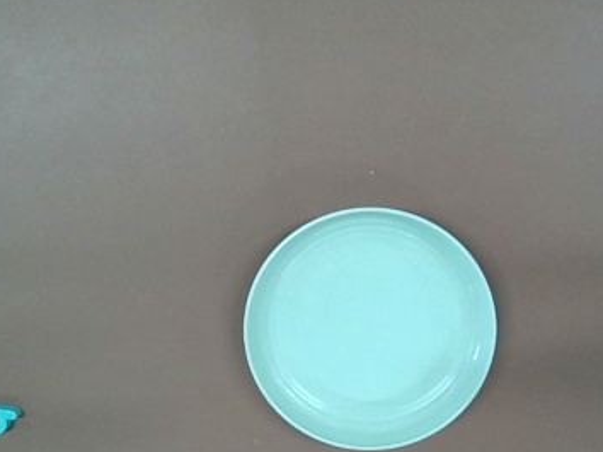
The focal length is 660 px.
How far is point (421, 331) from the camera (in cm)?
53.8
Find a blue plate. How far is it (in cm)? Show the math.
Location: (368, 309)
Endpoints: (244, 329), (494, 329)
Apparent size = 494 - 244 = 250 px
True size ≈ 20.1 cm
Distance = focal length × true size / apparent size = 660 × 20.1 / 250 = 53.1 cm
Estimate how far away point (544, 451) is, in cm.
57.1
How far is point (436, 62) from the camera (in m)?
0.489
